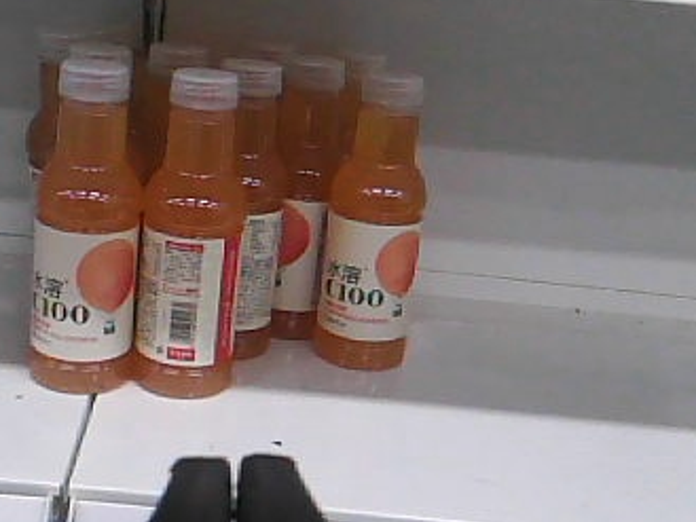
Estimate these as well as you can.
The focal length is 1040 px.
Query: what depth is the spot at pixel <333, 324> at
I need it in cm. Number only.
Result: 71.6
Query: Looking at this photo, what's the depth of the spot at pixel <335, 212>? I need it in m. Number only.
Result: 0.701
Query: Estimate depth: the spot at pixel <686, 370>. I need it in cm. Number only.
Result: 80.0
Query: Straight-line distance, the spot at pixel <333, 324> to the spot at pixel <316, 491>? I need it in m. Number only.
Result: 0.173
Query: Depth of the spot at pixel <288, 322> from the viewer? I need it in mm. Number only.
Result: 747
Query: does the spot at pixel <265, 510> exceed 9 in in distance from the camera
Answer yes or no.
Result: no
